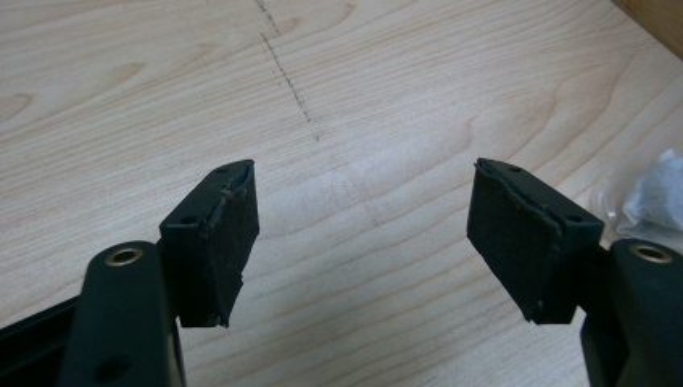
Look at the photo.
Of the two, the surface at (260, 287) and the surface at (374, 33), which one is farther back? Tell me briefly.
the surface at (374, 33)

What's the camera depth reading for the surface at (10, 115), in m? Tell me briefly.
Maybe 0.154m.

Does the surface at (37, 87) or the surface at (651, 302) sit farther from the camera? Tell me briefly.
The surface at (37, 87) is deeper.

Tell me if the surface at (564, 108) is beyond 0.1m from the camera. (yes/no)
yes

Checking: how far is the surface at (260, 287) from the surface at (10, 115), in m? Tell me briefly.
Best guess: 0.139m.

